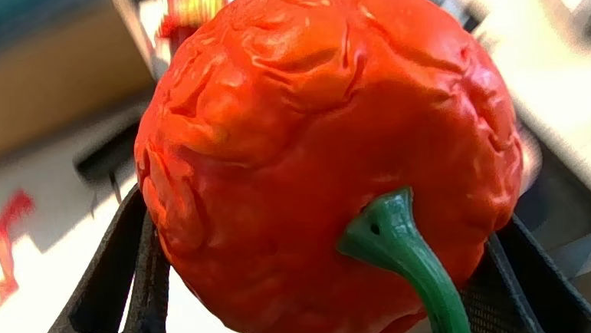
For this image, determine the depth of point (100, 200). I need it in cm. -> Approximately 53.9 cm.
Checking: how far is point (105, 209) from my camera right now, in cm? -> Roughly 52.8 cm from the viewpoint.
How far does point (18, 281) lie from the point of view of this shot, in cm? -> Close to 48.3 cm.
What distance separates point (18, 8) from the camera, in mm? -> Its depth is about 509 mm.
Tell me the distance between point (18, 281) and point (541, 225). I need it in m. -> Looks like 0.500 m.
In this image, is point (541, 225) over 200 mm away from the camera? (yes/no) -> Yes.
